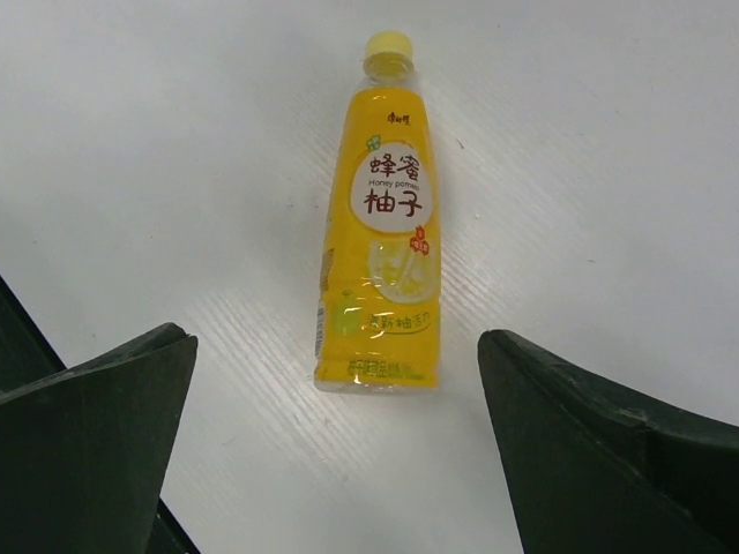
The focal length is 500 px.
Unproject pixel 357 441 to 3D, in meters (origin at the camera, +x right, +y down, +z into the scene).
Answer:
(-0.008, 0.102, 0.309)

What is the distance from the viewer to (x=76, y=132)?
1.197 feet

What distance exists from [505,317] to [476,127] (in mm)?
124

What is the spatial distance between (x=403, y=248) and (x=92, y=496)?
0.617 ft

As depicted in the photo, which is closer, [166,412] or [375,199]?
[166,412]

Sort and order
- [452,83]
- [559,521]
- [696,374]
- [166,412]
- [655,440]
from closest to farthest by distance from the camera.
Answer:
[655,440] < [559,521] < [166,412] < [696,374] < [452,83]

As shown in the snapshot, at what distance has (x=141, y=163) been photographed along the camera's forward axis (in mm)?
354

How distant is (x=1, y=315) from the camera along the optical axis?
1.153 feet

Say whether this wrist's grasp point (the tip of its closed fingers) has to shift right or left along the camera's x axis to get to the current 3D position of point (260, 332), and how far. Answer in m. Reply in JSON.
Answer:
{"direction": "left", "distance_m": 0.062}

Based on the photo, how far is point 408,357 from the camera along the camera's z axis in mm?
242

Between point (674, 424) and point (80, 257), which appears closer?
point (674, 424)

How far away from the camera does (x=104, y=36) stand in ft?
1.226

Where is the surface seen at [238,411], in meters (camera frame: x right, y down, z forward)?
(-0.086, 0.088, 0.320)

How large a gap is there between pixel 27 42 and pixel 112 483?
1.420 ft

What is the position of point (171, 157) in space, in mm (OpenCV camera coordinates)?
(-143, -86, 352)

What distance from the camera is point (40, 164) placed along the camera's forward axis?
365 mm

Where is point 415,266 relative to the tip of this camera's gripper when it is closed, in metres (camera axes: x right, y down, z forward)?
(0.033, -0.023, 0.103)

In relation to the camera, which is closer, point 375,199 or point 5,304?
point 375,199

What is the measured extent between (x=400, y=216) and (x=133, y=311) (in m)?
0.205

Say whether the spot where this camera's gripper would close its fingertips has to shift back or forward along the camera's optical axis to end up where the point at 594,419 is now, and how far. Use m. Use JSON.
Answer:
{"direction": "back", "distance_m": 0.062}

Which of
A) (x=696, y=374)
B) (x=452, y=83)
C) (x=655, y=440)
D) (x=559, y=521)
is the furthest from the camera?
(x=452, y=83)

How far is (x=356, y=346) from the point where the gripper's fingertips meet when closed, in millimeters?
97

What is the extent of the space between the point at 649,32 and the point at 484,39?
0.101 metres

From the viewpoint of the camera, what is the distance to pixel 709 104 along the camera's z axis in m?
0.311

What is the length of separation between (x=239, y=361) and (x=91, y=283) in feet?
0.416

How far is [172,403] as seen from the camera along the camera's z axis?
0.130 meters

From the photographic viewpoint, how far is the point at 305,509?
1.007 ft
